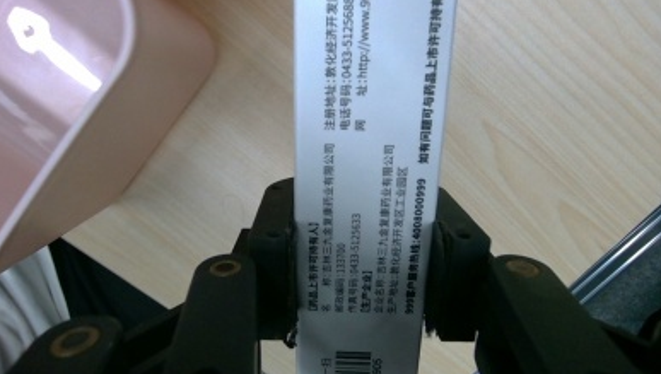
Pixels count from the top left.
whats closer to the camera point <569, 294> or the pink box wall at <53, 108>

Point <569, 294>.

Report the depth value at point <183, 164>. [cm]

25.7cm.

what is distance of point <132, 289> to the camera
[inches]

13.9in.

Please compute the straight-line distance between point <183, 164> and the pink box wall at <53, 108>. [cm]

9.2cm.

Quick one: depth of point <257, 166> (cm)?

25.9cm.

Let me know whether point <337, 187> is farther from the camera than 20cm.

No.

